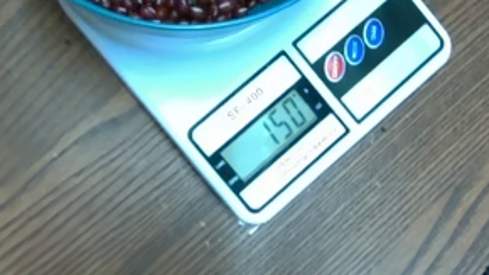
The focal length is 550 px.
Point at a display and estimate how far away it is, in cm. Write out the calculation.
Position in the image: (280, 127)
Edge pixels: (231, 168), (307, 104)
Size in pixels = sqrt((307 - 231)^2 + (168 - 104)^2) = 99 px
Real size ≈ 5.2 cm
Depth = focal length * real size / size in pixels = 550 * 5.2 / 99 = 28.9 cm
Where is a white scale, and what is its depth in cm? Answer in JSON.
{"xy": [265, 97], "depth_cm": 28.5}
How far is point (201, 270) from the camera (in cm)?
28.9
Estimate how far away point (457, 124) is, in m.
0.31
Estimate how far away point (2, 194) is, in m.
0.29
